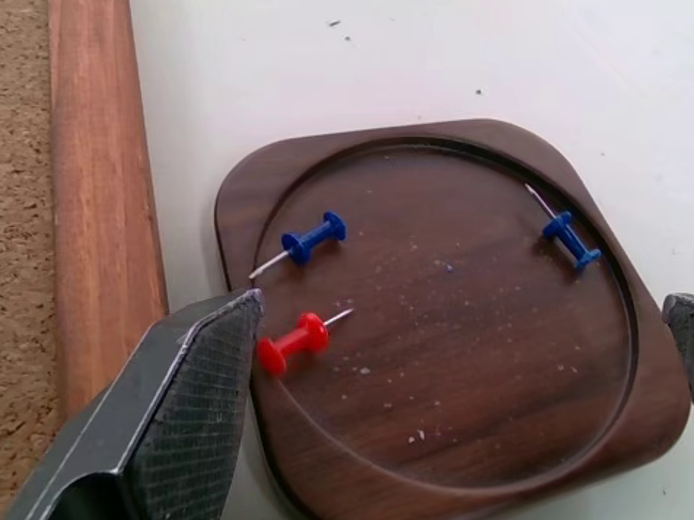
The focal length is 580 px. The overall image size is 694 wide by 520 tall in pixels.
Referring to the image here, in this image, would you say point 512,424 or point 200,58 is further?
point 200,58

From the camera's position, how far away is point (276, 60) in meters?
0.176

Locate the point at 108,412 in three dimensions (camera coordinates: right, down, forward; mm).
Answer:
(-26, 17, 63)

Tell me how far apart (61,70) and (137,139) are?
2.7cm

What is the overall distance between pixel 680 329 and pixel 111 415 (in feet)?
0.299

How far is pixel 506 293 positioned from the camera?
13.3 centimetres

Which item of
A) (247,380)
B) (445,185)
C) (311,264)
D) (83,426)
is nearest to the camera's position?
(83,426)

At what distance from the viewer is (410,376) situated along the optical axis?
0.384 ft

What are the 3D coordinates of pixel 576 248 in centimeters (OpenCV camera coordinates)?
(5.7, -0.3, 14.1)

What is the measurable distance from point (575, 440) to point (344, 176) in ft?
0.261

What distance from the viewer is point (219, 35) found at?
0.175 m

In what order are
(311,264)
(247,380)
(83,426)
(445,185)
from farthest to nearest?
1. (445,185)
2. (311,264)
3. (247,380)
4. (83,426)

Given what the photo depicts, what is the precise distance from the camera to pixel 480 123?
6.37 inches

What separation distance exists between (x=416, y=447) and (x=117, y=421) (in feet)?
0.210

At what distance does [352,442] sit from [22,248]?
0.076 metres

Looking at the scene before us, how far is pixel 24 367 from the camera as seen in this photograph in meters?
0.104

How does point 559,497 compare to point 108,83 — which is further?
point 108,83

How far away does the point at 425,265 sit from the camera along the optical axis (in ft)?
0.436

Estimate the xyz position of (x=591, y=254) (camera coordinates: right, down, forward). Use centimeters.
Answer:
(6.0, -0.1, 13.9)

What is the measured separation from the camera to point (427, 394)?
4.55 inches

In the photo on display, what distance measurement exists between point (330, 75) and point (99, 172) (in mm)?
81

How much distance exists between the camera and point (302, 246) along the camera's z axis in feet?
0.403

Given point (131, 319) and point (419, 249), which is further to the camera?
point (419, 249)
